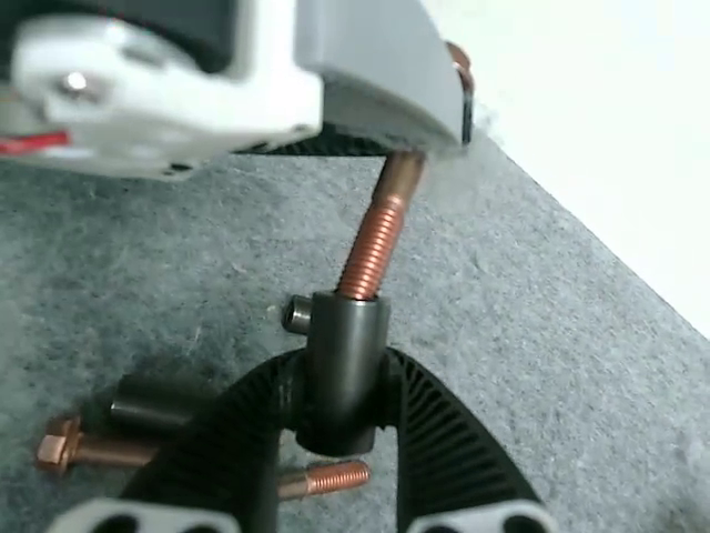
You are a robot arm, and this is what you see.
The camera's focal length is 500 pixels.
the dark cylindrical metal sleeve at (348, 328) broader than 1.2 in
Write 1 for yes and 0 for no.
0

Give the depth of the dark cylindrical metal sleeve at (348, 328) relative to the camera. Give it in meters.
0.106 m, roughly.

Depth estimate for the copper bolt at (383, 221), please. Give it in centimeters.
It's about 12.2 cm away.

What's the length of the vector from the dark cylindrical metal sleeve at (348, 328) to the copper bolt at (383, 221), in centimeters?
Roughly 3.0 cm in a straight line.

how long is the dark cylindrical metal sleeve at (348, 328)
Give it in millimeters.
Maybe 34 mm.

